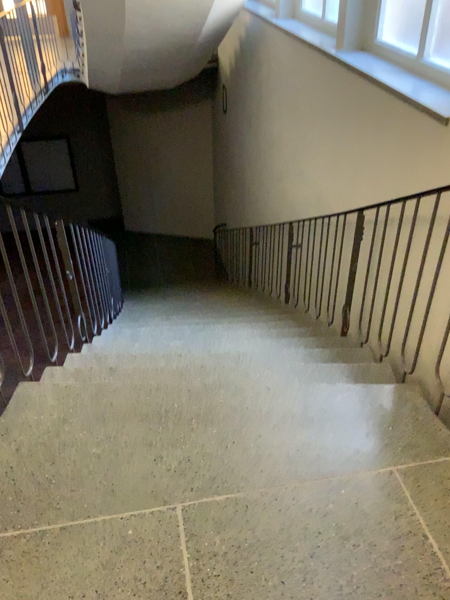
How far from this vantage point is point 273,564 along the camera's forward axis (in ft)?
4.93

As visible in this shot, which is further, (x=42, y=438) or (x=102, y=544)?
(x=42, y=438)

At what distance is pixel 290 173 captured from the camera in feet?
15.1

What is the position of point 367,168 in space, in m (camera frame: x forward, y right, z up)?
(3.25, 0.88, 0.81)

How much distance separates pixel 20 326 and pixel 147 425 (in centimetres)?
70

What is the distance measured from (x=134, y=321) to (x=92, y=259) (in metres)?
0.51

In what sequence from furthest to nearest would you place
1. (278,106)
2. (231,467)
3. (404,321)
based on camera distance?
(278,106) → (404,321) → (231,467)

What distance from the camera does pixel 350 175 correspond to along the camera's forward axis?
3519 mm

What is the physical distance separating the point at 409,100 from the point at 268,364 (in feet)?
4.84

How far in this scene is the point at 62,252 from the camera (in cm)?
278

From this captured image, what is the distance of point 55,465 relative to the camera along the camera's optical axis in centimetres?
179

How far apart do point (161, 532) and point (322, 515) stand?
49 cm

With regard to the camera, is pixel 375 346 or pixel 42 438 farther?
pixel 375 346

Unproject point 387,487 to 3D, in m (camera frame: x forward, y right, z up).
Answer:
(1.70, 0.52, -0.60)

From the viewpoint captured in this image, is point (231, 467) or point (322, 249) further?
point (322, 249)

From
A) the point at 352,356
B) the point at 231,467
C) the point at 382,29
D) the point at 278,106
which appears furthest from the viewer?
the point at 278,106

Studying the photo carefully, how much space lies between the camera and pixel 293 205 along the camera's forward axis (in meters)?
4.64

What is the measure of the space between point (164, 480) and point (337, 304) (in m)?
2.14

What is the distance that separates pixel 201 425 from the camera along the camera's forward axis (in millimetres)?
1940

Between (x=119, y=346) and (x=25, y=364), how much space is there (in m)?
0.71

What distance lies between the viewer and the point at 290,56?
14.0 feet

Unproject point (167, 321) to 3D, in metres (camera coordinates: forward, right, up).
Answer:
(3.61, -0.40, -0.15)

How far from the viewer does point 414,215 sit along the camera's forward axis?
7.75 ft
